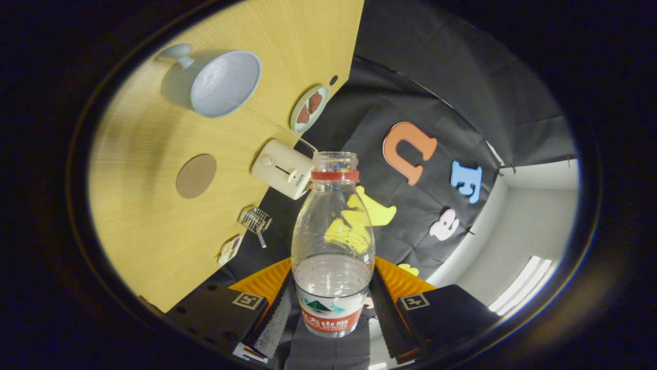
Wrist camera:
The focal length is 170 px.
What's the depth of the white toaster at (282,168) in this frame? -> Depth: 41.2 centimetres.
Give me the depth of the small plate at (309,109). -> Roughly 49.6 centimetres.
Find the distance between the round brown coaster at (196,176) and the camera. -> The depth is 24.3 centimetres.
